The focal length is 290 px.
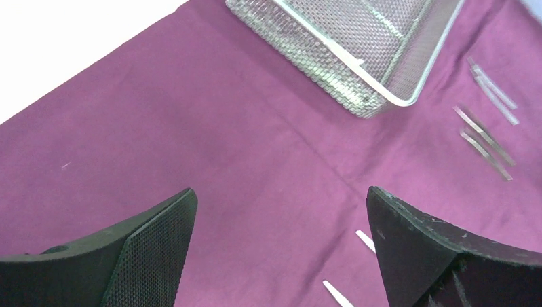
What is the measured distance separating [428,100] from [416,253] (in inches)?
15.30

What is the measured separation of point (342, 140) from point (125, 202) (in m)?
0.240

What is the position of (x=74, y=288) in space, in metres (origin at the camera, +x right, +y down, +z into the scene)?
(-0.041, 0.028, 0.062)

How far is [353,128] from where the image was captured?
36.2 cm

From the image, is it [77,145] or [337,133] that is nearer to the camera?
[77,145]

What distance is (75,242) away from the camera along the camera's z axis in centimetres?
8.2

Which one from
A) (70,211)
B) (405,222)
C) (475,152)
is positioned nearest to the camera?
(405,222)

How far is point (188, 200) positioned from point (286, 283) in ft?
0.639

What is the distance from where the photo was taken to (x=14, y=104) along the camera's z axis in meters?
0.254

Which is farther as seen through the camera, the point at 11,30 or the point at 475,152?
the point at 475,152

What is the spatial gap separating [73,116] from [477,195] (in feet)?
1.637

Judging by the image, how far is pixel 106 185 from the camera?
0.261 meters

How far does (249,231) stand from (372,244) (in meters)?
0.144

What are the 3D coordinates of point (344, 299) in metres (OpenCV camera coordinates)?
(0.077, 0.153, 0.303)

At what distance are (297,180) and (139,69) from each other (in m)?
0.197

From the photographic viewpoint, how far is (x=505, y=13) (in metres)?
0.542

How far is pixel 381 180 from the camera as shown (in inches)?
13.99

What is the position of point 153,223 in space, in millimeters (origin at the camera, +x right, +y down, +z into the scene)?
(-40, 24, 100)

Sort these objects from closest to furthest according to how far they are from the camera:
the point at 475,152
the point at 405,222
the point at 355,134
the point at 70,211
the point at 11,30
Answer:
1. the point at 405,222
2. the point at 70,211
3. the point at 11,30
4. the point at 355,134
5. the point at 475,152

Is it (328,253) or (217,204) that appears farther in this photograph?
(328,253)

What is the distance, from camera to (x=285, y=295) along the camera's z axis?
28.6cm

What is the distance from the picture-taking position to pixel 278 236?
0.979 feet

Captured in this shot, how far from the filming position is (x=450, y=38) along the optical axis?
0.471 metres
